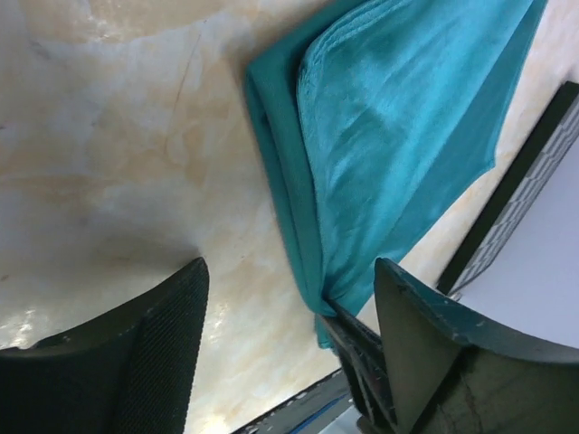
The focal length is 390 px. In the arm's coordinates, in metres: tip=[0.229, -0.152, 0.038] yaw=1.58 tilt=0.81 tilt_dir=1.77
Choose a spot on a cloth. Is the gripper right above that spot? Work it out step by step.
Cloth: pixel (379, 90)
Spot straight below the gripper: (247, 234)
Gap right in the image ~ 0.068 m
Gap up in the image ~ 0.043 m
Image right, in the arm's axes = (cos(yaw), sin(yaw)) = (cos(1.58), sin(1.58)) = (-0.009, 1.000)
Image up, in the arm's axes = (-sin(yaw), cos(yaw)) = (-1.000, -0.009)
Move = gap right * image right + gap up * image up = 0.068 * (-0.009, 1.000) + 0.043 * (-1.000, -0.009) = (-0.044, 0.068) m
Target = tip + move = (0.229, -0.152) + (-0.044, 0.068) = (0.185, -0.084) m
Length of the move = sqrt((-0.044)**2 + 0.068**2) = 0.081 m
Lined up (within 0.02 m)? 0.081 >= 0.02, so no
